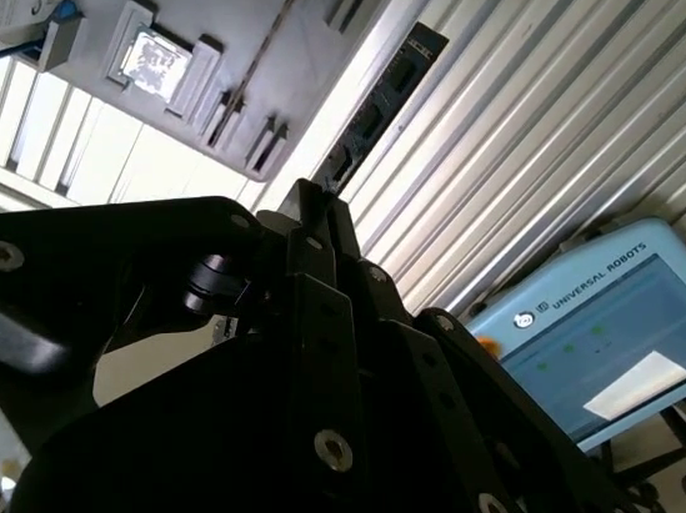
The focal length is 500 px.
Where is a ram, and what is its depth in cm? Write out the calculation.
Pixel: (386, 97)
Edges: (327, 186), (433, 30)
Apparent size = √((433 - 327)² + (186 - 30)²) = 189 px
Actual size ≈ 5.4 cm
Depth = focal length × actual size / apparent size = 500 × 5.4 / 189 = 14.3 cm
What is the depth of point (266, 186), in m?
0.39
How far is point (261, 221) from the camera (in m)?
0.12
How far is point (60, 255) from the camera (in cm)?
7.8
